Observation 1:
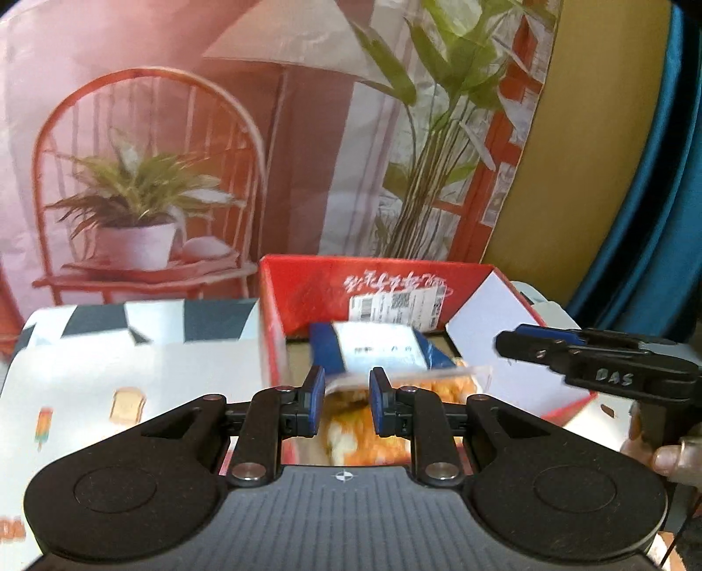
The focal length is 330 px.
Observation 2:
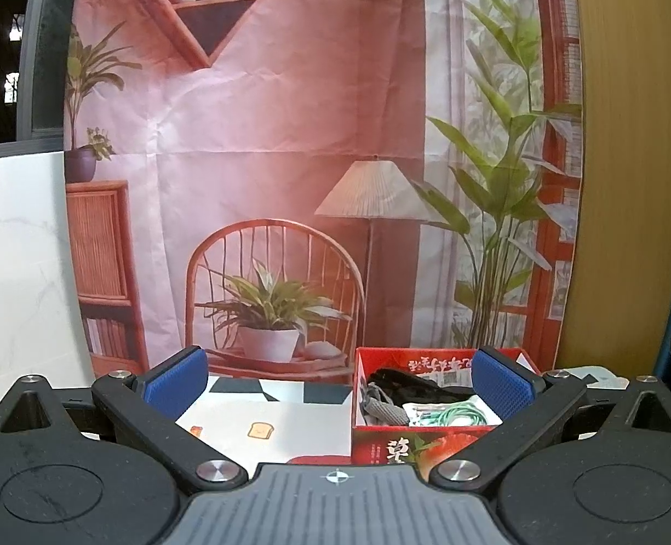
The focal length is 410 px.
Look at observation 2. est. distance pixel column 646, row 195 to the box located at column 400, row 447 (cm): 73.6
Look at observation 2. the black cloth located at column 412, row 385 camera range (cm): 62.0
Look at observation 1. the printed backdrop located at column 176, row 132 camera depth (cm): 38.3
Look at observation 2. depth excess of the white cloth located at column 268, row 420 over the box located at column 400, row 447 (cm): 19.6
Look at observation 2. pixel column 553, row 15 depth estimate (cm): 68.6
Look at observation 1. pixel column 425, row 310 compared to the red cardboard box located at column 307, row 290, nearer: red cardboard box located at column 307, row 290
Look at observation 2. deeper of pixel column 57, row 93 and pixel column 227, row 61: pixel column 57, row 93
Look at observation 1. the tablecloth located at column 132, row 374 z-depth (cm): 29.8
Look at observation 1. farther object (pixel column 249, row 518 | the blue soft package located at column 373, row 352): blue soft package located at column 373, row 352
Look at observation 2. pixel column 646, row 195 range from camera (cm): 69.6
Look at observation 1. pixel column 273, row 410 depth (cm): 8.7
